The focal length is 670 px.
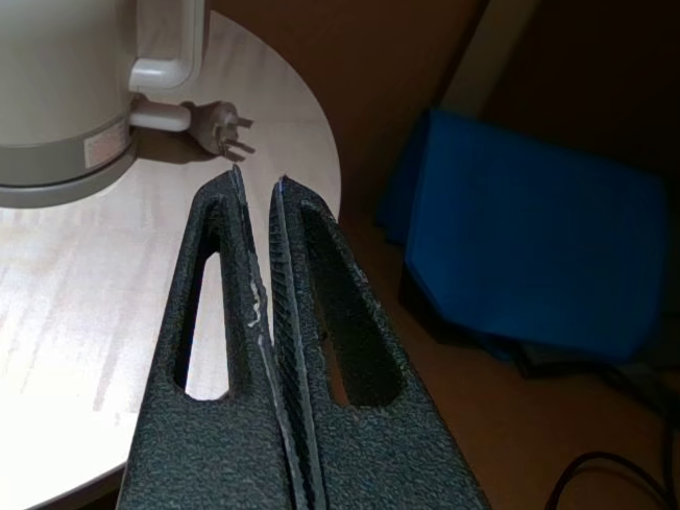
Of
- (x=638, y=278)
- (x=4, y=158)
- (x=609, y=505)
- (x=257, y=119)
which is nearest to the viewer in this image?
(x=4, y=158)

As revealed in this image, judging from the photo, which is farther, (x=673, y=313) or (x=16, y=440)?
(x=673, y=313)

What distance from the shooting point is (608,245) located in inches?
30.98

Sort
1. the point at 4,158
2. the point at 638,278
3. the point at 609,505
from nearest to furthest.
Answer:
the point at 4,158
the point at 609,505
the point at 638,278

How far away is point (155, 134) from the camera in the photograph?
1.490 feet

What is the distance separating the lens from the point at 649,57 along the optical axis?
2.627 feet

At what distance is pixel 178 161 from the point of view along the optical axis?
1.439 ft

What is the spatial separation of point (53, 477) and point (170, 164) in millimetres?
220

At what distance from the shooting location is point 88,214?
0.398m

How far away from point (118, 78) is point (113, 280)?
0.117 m

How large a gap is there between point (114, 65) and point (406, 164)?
0.522 metres

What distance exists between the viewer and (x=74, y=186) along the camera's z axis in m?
0.397

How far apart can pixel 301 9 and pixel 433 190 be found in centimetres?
25.4

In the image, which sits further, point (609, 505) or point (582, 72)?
point (582, 72)

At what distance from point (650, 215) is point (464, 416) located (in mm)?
319

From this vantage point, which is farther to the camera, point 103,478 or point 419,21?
point 419,21

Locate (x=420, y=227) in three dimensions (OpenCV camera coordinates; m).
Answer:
(0.079, -0.029, 0.721)

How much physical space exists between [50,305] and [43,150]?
0.304 feet

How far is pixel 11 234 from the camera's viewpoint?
1.250 feet

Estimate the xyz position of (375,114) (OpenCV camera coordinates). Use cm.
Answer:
(4.3, -18.3, 88.9)

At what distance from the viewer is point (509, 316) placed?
2.429 feet

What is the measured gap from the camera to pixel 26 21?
0.313m

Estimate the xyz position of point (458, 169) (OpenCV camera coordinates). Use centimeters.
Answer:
(12.1, -9.2, 74.8)
